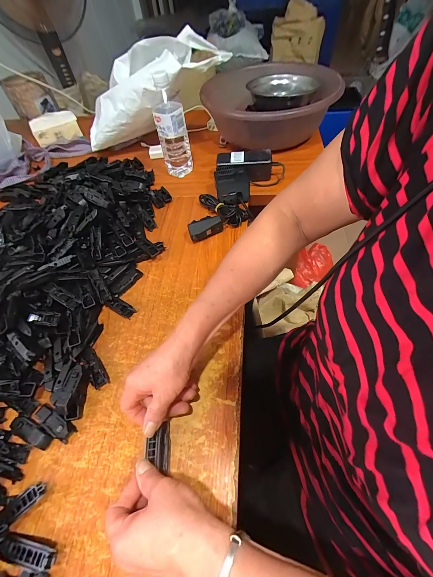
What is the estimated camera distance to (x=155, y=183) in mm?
669

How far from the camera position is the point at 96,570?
10.75 inches

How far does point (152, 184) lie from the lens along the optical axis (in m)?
0.663

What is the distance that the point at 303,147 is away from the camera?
0.700m

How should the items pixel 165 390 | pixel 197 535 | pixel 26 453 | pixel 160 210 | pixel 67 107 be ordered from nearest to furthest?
pixel 197 535 → pixel 165 390 → pixel 26 453 → pixel 160 210 → pixel 67 107

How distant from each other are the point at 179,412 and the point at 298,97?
0.779 m

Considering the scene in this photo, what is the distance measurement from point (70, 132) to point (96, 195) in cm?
44.7

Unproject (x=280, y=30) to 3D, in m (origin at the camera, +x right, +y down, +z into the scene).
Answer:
(0.432, -1.736, 1.759)

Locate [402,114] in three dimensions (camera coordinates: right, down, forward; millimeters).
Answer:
(135, -127, 190)

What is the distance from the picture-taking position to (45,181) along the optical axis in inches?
27.00

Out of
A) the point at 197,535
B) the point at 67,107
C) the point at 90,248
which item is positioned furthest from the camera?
the point at 67,107

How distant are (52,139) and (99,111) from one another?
0.209m

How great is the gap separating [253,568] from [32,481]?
11.34 inches

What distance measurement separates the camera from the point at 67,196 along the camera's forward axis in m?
0.570

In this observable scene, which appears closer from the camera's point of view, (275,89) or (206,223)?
(206,223)

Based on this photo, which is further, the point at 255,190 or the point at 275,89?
the point at 275,89

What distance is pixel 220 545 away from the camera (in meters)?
0.206

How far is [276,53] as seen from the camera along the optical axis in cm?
187.5

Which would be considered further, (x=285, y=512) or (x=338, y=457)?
(x=285, y=512)

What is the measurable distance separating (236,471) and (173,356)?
16.0 cm

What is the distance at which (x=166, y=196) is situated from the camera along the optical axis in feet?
2.017

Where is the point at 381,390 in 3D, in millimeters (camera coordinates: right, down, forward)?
(130, 81, 207)

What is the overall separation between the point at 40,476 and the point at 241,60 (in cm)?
220.1
